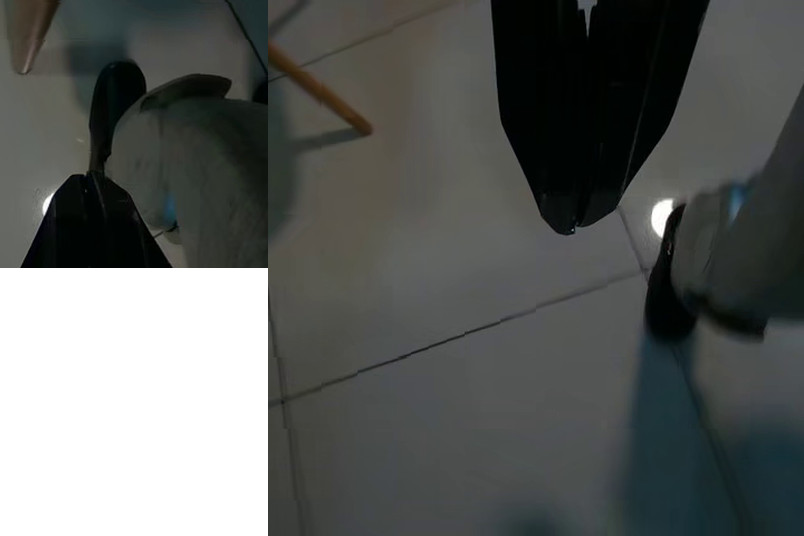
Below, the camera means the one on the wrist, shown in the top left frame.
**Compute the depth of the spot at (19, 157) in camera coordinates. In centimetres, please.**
about 61.7cm

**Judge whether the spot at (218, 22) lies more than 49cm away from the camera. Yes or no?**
yes

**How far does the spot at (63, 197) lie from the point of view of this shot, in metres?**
about 0.095m

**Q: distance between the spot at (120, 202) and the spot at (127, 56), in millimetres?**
about 524mm

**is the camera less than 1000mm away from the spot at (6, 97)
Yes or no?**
yes

